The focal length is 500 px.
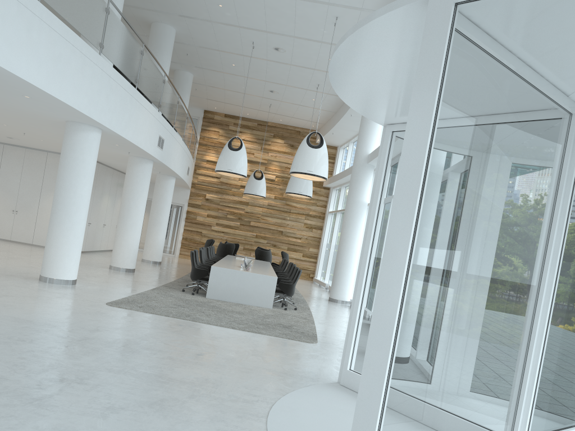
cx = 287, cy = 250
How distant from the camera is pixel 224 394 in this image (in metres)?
4.84

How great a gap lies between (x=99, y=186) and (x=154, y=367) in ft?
43.4

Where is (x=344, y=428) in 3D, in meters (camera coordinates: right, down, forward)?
(0.51, 1.60, 4.47)

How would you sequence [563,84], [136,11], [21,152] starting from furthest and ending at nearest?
[21,152] → [136,11] → [563,84]

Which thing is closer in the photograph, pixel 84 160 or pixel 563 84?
pixel 563 84

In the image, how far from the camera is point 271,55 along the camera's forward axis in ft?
46.4

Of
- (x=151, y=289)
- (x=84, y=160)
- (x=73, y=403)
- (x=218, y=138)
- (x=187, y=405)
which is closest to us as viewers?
(x=73, y=403)

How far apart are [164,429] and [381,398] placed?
6.00 ft

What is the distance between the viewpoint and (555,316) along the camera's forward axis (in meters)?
2.38

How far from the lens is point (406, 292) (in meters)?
2.82

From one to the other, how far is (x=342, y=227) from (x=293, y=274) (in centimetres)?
331

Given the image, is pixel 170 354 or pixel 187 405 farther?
pixel 170 354

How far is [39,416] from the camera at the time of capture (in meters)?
3.62

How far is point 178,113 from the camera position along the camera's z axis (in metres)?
14.8

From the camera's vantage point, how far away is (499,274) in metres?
2.51

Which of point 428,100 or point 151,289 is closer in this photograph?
point 428,100

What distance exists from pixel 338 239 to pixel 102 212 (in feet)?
29.7

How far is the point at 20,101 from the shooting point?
27.3ft

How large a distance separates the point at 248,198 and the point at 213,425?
18.7m

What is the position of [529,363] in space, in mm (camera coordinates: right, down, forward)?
(1175, 553, 2415)

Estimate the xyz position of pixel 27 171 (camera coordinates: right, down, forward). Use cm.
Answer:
(-834, -252, 1598)

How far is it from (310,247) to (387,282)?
19.6 meters

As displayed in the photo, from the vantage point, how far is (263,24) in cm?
1222
